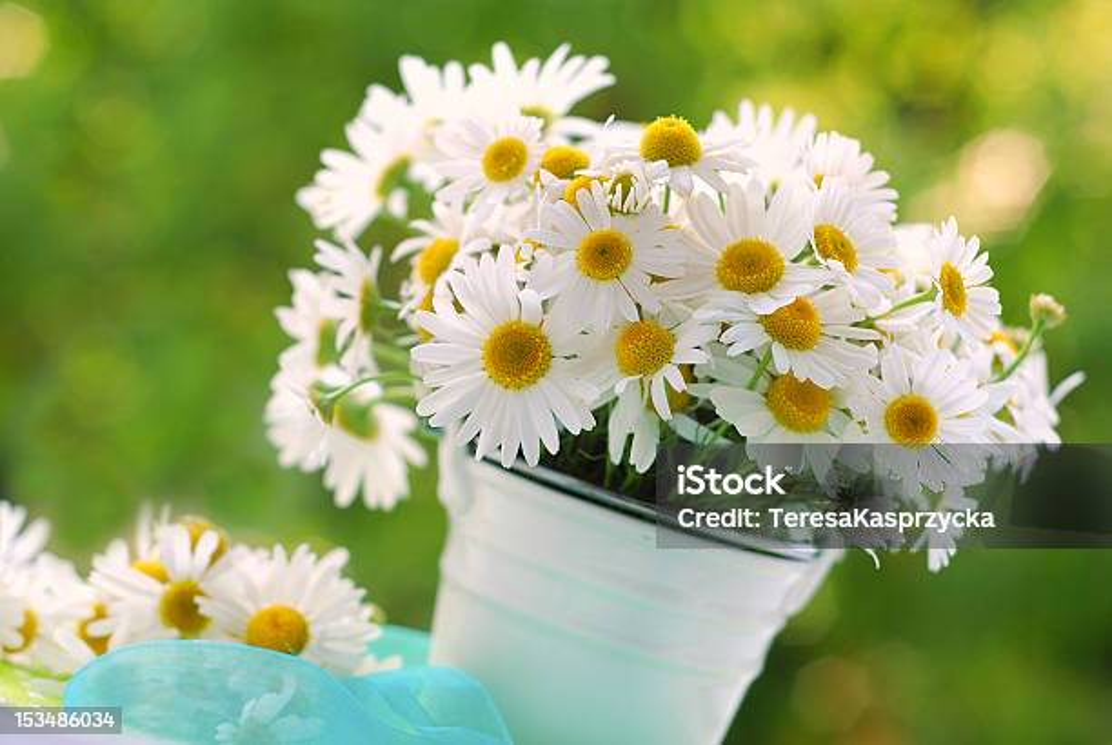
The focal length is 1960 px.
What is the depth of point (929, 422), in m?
0.395
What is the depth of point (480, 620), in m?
0.452
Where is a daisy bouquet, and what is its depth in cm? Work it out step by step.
Pixel: (636, 295)
Edge pixels: (293, 273), (1078, 377)
Size in the image = sqrt((1078 - 293)^2 + (377 - 273)^2) = 792 px
True size: about 16.4 cm
Distance = focal length * true size / size in the image = 1960 * 16.4 / 792 = 40.6 cm
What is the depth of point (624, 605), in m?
0.429
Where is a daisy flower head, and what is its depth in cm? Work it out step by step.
Pixel: (500, 366)
Edge pixels: (458, 269), (538, 458)
Size in the image = sqrt((538 - 458)^2 + (458 - 269)^2) = 205 px
True size: about 4.2 cm
Distance = focal length * true size / size in the image = 1960 * 4.2 / 205 = 40.2 cm
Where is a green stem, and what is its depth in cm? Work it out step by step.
Pixel: (902, 306)
Edge pixels: (860, 324), (936, 289)
Size in the image = sqrt((936 - 860)^2 + (324 - 289)^2) = 84 px
True size: about 1.7 cm
Distance = focal length * true size / size in the image = 1960 * 1.7 / 84 = 39.7 cm
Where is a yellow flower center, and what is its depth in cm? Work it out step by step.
Pixel: (516, 355)
Edge pixels: (487, 371), (547, 338)
Size in the image = sqrt((547 - 487)^2 + (371 - 338)^2) = 68 px
True size: about 1.4 cm
Distance = focal length * true size / size in the image = 1960 * 1.4 / 68 = 40.4 cm
